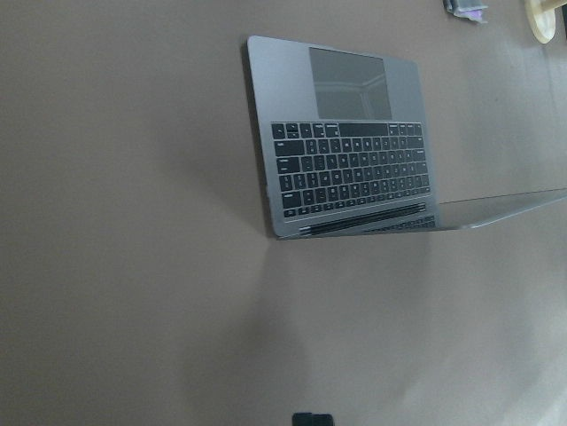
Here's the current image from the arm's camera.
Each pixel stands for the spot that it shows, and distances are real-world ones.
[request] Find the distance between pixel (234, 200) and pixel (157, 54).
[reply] 6 inches.
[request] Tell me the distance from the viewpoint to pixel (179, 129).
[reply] 15 inches.
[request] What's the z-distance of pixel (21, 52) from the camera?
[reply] 12 inches.
